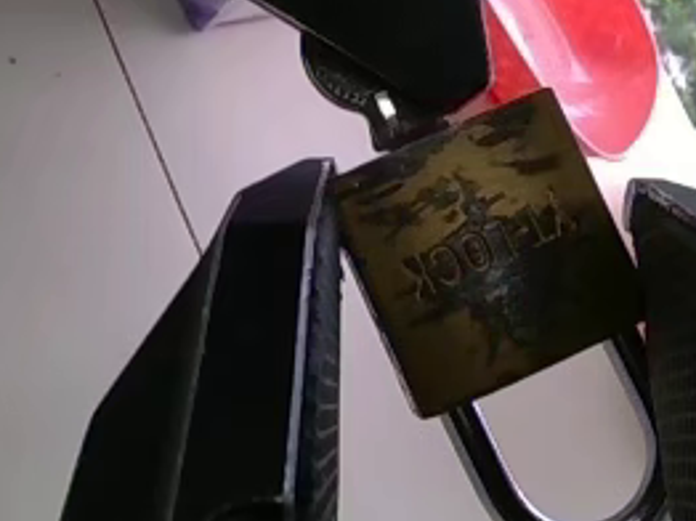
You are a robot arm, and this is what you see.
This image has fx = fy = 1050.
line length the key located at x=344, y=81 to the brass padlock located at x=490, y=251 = 2.1 centimetres
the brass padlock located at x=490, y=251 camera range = 10.0 centimetres
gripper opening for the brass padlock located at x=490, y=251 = 2.4 centimetres
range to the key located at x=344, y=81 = 10.0 centimetres
